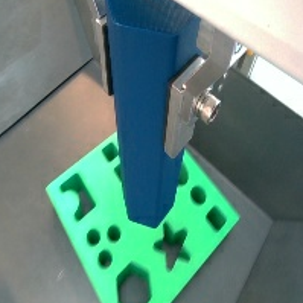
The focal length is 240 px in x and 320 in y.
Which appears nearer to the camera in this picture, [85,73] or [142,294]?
[142,294]

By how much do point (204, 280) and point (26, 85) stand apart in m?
0.470

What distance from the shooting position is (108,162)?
0.459 m

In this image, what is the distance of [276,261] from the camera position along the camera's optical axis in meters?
0.391

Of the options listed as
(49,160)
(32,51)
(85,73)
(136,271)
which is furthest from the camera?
(85,73)

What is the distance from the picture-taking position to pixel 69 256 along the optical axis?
1.284 ft

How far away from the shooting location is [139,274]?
37.5 centimetres

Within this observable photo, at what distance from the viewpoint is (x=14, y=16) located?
0.496m

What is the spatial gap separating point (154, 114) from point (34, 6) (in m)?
0.527

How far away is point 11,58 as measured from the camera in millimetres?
493

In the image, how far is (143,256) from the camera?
35.4 cm

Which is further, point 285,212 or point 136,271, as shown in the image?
point 285,212

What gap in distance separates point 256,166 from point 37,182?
40.9cm

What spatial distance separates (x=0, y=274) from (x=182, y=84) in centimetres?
40.5

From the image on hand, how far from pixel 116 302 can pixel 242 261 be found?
0.225 meters

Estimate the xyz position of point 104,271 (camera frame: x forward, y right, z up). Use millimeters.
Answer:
(339, -69, -131)

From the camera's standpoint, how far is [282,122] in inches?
15.08

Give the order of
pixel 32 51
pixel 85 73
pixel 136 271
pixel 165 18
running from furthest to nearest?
pixel 85 73 > pixel 32 51 > pixel 136 271 > pixel 165 18

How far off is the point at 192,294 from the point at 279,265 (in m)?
0.139

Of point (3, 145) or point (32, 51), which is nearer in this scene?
point (3, 145)

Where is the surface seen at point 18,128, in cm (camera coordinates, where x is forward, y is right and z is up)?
(49.5, -28.8, 3.7)

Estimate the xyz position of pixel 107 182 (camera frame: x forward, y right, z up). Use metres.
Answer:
(0.401, -0.076, -0.039)

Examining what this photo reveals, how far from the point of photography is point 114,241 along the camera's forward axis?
0.399 metres
